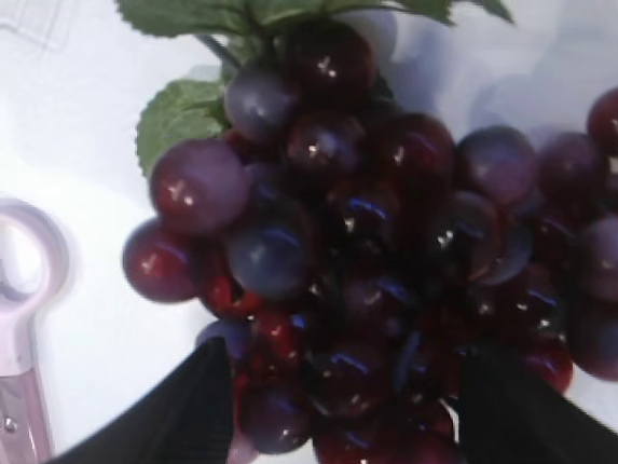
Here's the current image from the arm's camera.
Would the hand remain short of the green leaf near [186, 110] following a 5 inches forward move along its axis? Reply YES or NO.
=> NO
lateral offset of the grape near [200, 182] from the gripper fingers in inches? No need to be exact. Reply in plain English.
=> Roughly 1 inch left for the grape near [200, 182].
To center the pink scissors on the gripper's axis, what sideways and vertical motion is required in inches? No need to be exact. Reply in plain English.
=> Shift 4 inches left and 2 inches down.
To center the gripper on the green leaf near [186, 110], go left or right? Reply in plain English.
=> That's left.
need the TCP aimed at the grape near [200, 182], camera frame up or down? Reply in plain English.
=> Go up.
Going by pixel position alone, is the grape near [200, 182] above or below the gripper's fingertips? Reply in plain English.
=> The grape near [200, 182] appears above the gripper's fingertips in the picture.
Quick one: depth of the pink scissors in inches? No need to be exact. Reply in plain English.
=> Depth: 7 inches.
